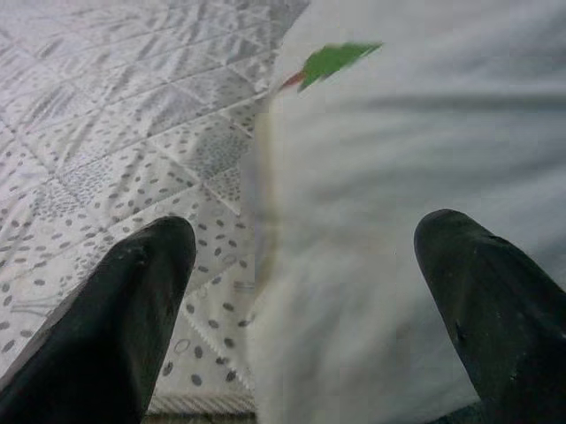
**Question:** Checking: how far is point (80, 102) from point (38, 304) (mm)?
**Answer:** 298

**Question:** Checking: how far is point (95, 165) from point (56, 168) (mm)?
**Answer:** 38

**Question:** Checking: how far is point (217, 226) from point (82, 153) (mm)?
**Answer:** 187

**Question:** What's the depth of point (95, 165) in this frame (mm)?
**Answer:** 372

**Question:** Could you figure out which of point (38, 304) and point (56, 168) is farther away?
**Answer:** point (56, 168)

